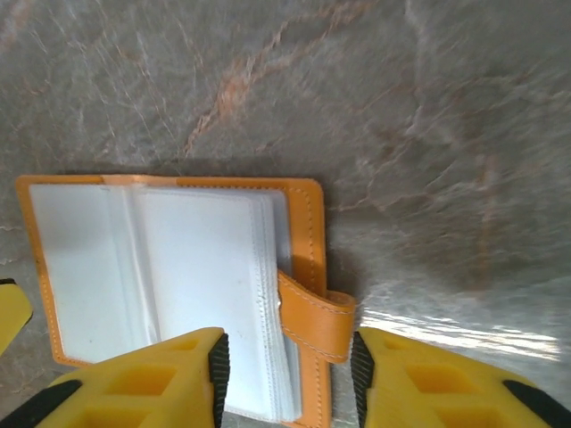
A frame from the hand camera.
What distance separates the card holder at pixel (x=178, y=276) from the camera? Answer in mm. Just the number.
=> 138
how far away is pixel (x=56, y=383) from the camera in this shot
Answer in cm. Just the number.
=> 6.3
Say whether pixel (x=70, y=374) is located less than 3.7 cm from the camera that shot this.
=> Nope.
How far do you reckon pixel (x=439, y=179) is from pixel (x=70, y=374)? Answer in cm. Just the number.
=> 10.1
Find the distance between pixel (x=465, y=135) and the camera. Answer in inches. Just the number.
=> 3.7
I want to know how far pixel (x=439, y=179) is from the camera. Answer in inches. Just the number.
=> 4.0
